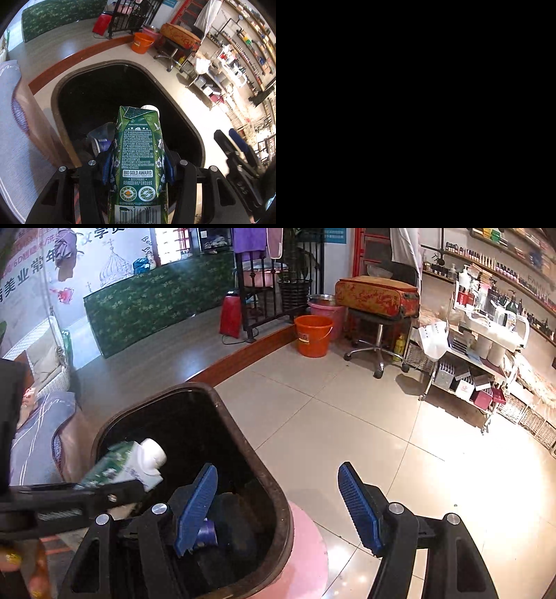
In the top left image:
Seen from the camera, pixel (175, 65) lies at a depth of 146 centimeters.
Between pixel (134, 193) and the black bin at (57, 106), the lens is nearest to pixel (134, 193).
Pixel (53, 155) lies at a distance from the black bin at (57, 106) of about 7 centimeters.
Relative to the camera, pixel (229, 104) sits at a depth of 127 centimeters.
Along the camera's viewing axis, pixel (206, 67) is 94 centimeters out.
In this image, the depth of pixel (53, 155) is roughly 9 centimeters.
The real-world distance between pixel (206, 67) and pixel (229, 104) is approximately 87 centimeters.
